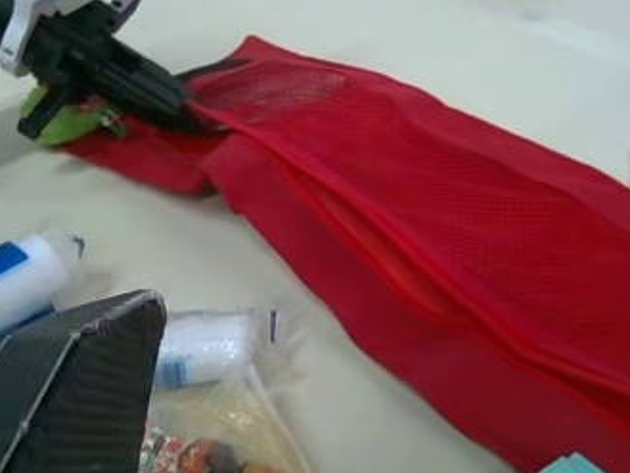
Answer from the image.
which farther point (607, 207) or point (100, 167): Point (100, 167)
point (190, 405) depth from viewpoint: 292 millimeters
closest to lens, point (424, 110) or point (320, 303): Point (320, 303)
camera-to-point (491, 213) distance: 369 millimeters
